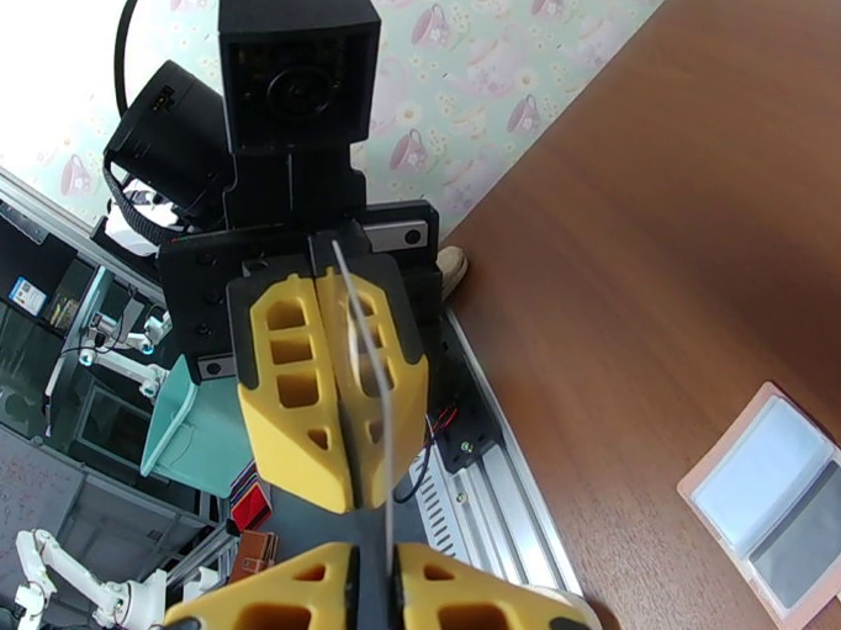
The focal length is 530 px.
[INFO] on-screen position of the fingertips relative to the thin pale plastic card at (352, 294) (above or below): below
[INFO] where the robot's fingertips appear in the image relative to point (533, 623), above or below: above
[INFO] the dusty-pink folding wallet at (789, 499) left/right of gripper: right
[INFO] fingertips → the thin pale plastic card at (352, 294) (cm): 7.5
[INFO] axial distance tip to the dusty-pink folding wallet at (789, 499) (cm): 8.6
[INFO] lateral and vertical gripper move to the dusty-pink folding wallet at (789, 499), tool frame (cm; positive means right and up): (25.5, -14.0)
